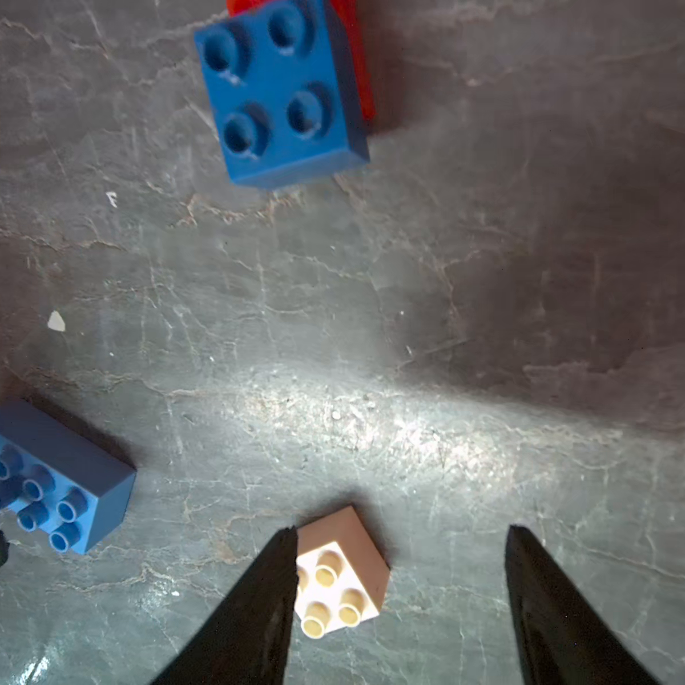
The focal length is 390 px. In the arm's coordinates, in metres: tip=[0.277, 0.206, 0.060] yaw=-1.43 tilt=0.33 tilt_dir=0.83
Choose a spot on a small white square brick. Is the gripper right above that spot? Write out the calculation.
Small white square brick: at (339, 575)
Spot straight below the gripper: (428, 452)
Offset right in the image ≈ -0.030 m
Offset up in the image ≈ -0.039 m
Image right, in the arm's axes = (cos(yaw), sin(yaw)) = (cos(-1.43), sin(-1.43)) = (0.140, -0.990)
Image up, in the arm's axes = (-sin(yaw), cos(yaw)) = (0.990, 0.140)
Move = offset right × image right + offset up × image up = -0.030 × (0.140, -0.990) + (-0.039) × (0.990, 0.140) = (-0.043, 0.024) m
Target = tip + move = (0.277, 0.206) + (-0.043, 0.024) = (0.234, 0.230) m
Distance to move = √((-0.043)² + 0.024²) = 0.049 m
Lined up (within 0.02 m)? 0.049 ≥ 0.02, so no
